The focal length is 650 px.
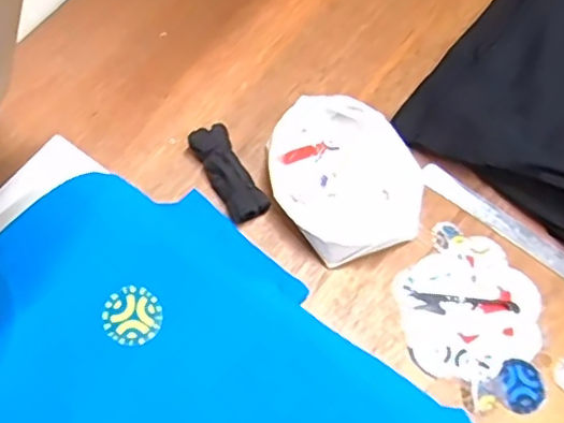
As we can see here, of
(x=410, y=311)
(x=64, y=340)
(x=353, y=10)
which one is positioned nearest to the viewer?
(x=64, y=340)

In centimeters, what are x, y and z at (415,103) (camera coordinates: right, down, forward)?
(17.4, -14.2, 86.7)

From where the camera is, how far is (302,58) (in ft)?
2.845

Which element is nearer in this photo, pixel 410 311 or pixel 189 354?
pixel 189 354

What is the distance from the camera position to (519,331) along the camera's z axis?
75.2 centimetres

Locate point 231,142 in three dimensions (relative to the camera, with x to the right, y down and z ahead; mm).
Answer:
(-63, -87, 811)

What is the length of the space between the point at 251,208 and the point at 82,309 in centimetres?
22.7

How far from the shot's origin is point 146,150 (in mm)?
805

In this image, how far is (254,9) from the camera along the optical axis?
909 millimetres

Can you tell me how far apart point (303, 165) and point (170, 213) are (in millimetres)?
182

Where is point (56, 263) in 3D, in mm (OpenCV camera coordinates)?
(-221, 51, 627)

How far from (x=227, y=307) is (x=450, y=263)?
28.0cm

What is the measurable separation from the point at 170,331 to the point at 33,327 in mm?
128

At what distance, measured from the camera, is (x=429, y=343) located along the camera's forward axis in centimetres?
74.0

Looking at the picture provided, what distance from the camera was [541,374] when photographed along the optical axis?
742 mm

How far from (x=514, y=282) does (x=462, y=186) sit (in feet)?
0.429

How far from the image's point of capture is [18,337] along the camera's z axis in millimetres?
600

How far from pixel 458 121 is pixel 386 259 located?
0.224m

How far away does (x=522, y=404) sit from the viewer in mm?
728

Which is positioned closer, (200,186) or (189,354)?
(189,354)

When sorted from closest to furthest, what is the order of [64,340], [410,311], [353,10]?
[64,340]
[410,311]
[353,10]

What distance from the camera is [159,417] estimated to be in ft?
1.990

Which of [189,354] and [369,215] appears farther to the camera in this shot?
[369,215]
